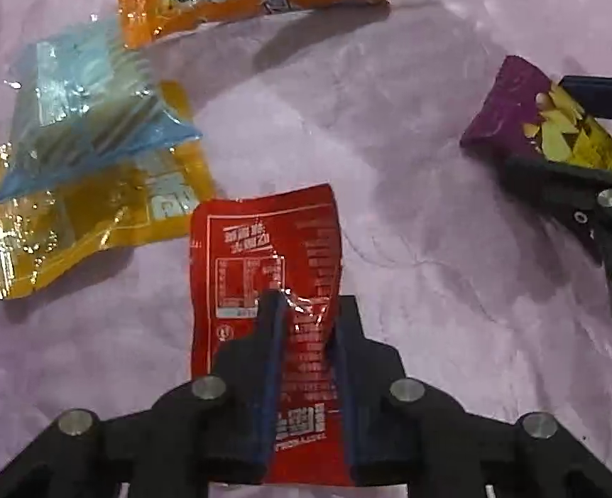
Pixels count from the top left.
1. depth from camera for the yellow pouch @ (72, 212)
0.125 meters
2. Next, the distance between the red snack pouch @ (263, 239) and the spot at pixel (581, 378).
0.122 meters
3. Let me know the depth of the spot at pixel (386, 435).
0.074 meters
